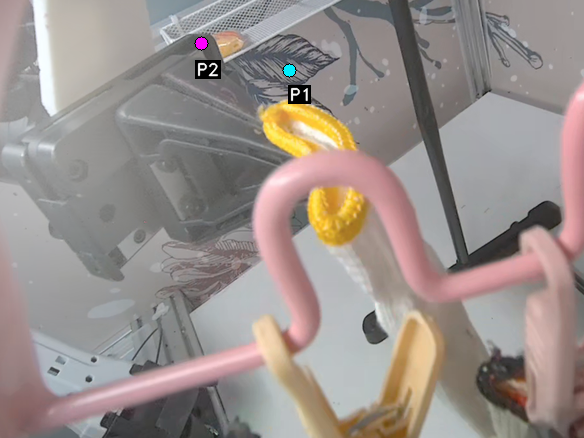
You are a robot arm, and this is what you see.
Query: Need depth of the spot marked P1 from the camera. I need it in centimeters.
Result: Approximately 76.9cm.
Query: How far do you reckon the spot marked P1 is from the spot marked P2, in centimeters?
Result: Approximately 56.5cm.
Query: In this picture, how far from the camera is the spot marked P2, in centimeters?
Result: Approximately 22.9cm.
